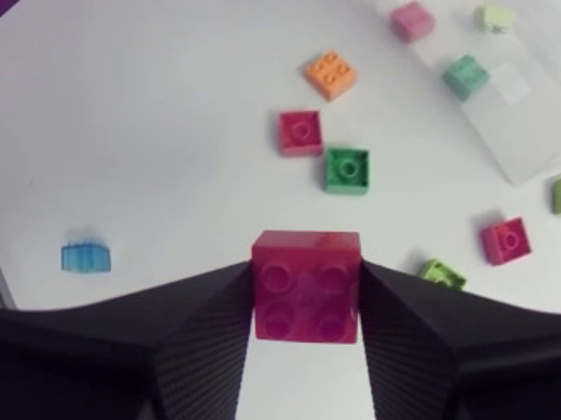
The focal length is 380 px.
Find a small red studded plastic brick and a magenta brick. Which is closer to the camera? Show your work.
Small red studded plastic brick: at (301, 128), depth ≈ 30.4 cm
Magenta brick: at (304, 262), depth ≈ 9.8 cm
Depths: 9.8 < 30.4
Answer: magenta brick
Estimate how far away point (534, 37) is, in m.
0.185
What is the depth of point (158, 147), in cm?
31.5
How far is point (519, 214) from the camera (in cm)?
29.7
